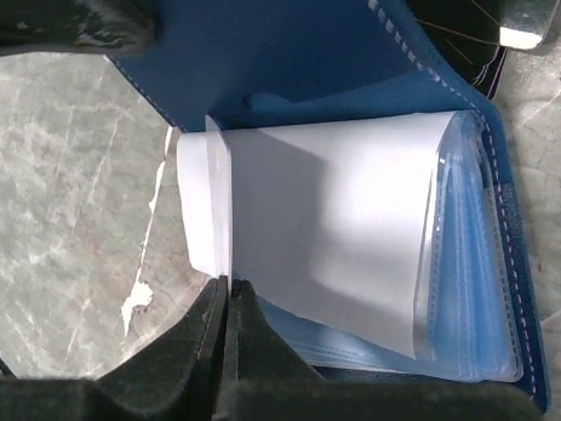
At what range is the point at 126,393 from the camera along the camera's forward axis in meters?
0.069

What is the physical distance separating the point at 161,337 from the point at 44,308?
0.727 feet

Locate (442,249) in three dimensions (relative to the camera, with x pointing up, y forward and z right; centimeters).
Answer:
(-0.9, 12.8, 3.9)

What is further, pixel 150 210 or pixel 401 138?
pixel 150 210

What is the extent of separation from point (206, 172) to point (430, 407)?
15.1cm

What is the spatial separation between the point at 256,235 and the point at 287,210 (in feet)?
0.050

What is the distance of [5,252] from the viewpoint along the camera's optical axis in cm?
30.6

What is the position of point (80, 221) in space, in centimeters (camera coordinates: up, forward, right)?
(-0.5, 25.1, -9.8)

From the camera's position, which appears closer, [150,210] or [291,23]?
[291,23]

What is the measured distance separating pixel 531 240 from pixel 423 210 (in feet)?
0.092

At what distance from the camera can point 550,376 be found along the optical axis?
0.438 feet

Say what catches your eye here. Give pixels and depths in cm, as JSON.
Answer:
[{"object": "silver-white card", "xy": [206, 209], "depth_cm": 18.1}]

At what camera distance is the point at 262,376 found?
0.260 feet

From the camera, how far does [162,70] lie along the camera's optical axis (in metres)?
0.159

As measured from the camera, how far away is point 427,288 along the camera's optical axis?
131 mm

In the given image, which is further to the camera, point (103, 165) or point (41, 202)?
point (41, 202)

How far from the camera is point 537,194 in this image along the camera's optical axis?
0.427 ft

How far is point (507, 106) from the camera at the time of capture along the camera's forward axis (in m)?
0.132
